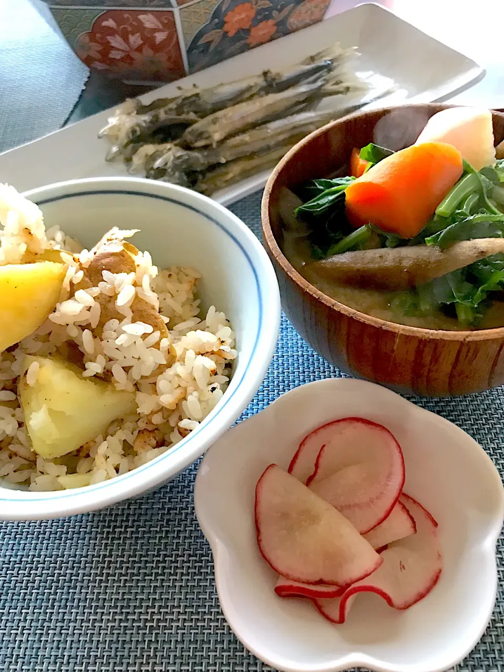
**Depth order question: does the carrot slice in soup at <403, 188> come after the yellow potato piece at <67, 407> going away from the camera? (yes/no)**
Yes.

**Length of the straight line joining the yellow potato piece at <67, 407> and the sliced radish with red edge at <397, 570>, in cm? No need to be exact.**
11 centimetres.

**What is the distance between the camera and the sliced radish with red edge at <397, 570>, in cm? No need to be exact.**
24 centimetres.

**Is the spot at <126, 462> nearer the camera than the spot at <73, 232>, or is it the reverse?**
The spot at <126, 462>.

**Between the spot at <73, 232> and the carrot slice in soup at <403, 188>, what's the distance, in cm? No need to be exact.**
11 centimetres.

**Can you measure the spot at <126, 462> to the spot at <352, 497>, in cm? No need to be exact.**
7 centimetres.

